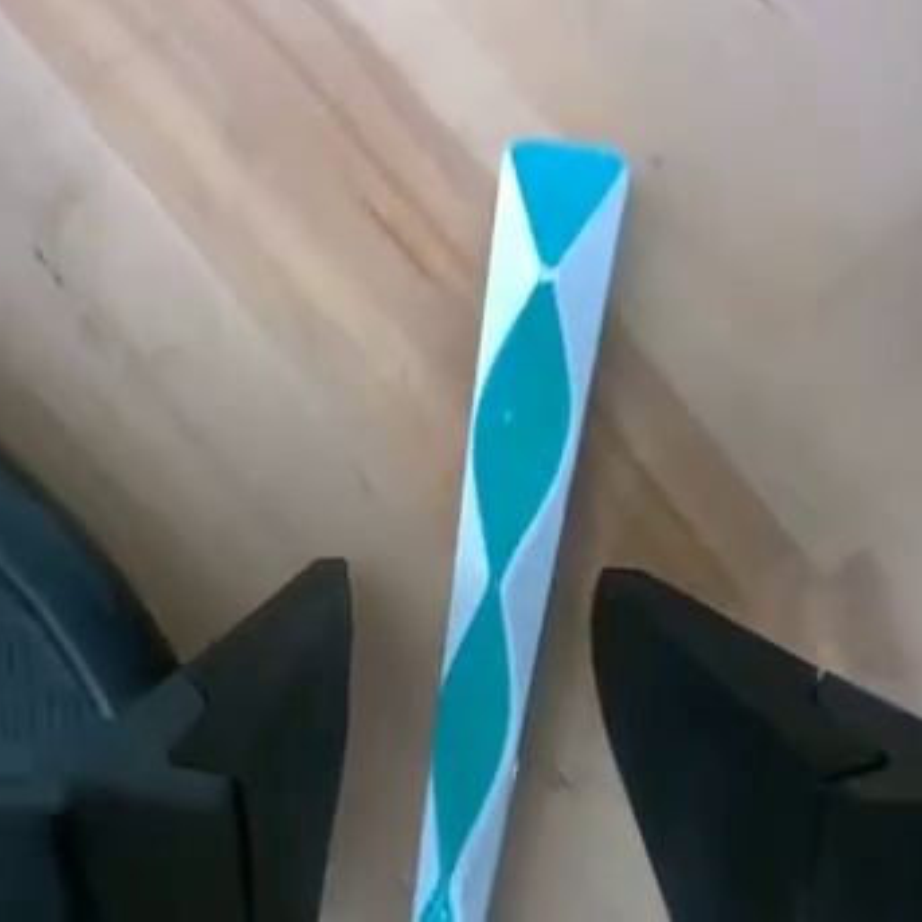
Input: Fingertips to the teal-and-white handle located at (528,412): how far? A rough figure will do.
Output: approx. 1 inch
